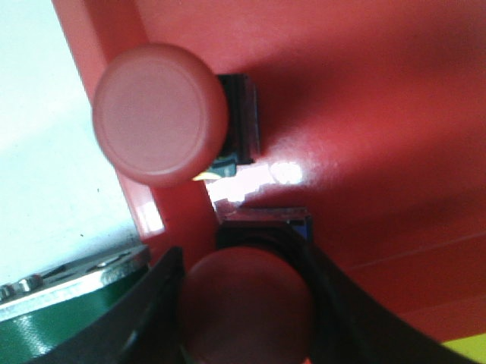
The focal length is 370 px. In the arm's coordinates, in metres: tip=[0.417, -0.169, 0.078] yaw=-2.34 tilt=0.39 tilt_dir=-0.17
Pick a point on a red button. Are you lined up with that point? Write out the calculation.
Red button: pixel (247, 311)
Spot straight below the gripper: (250, 275)
Offset right in the picture: about 0.006 m
Offset up in the picture: about 0.001 m
Picture right, in the arm's axes = (cos(yaw), sin(yaw)) = (cos(-2.34), sin(-2.34)) = (-0.696, -0.718)
Picture up, in the arm's axes = (-sin(yaw), cos(yaw)) = (0.718, -0.696)
Move = offset right * picture right + offset up * picture up = 0.006 * (-0.696, -0.718) + 0.001 * (0.718, -0.696) = (-0.003, -0.005) m
New position = tip + move = (0.417, -0.169) + (-0.003, -0.005) = (0.414, -0.174) m
Length of the move = sqrt((-0.003)^2 + (-0.005)^2) = 0.006 m
Lined up (within 0.02 m)? 0.006 < 0.02, so yes
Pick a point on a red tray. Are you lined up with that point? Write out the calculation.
Red tray: pixel (364, 113)
Spot straight below the gripper: (250, 275)
Offset right in the picture: about 0.038 m
Offset up in the picture: about 0.055 m
Picture right, in the arm's axes = (cos(yaw), sin(yaw)) = (cos(-2.34), sin(-2.34)) = (-0.696, -0.718)
Picture up, in the arm's axes = (-sin(yaw), cos(yaw)) = (0.718, -0.696)
Move = offset right * picture right + offset up * picture up = 0.038 * (-0.696, -0.718) + 0.055 * (0.718, -0.696) = (0.013, -0.066) m
New position = tip + move = (0.417, -0.169) + (0.013, -0.066) = (0.430, -0.235) m
Length of the move = sqrt(0.013^2 + (-0.066)^2) = 0.067 m
Lined up (within 0.02 m)? 0.067 >= 0.02, so no
